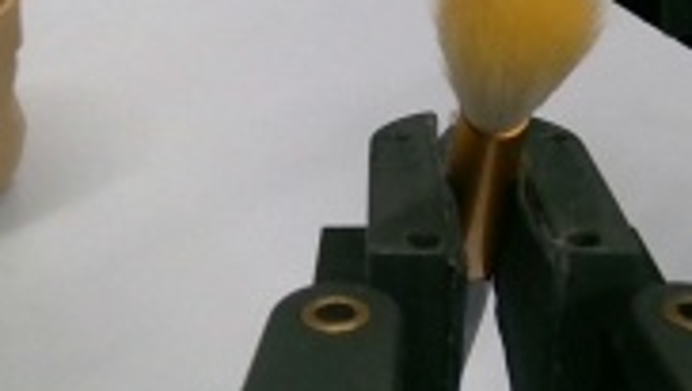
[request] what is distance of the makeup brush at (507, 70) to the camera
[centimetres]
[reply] Approximately 8.0 cm
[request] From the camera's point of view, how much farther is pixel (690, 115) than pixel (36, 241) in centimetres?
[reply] Approximately 17.3 cm
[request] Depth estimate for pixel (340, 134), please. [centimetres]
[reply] Approximately 36.4 cm
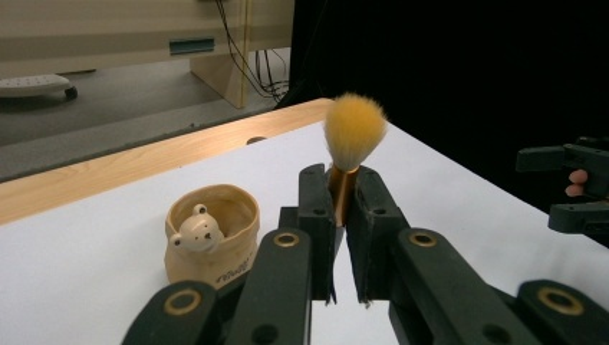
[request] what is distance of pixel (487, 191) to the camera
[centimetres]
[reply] Approximately 49.0 cm
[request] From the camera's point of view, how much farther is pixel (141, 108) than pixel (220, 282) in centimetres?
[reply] Approximately 133.3 cm
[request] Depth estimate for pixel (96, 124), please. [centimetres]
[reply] Approximately 144.1 cm
